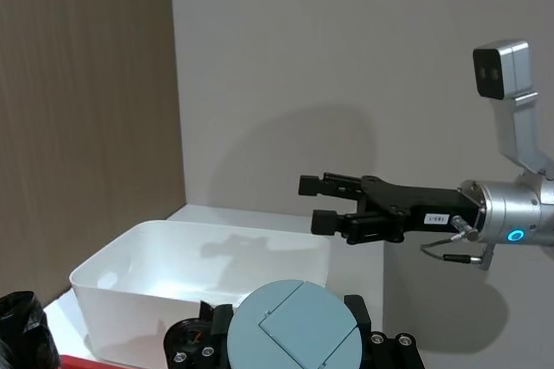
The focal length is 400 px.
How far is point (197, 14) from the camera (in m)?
0.855
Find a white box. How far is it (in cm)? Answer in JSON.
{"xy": [144, 284], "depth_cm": 60.9}
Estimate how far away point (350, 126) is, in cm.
84.2
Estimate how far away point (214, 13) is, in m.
0.844
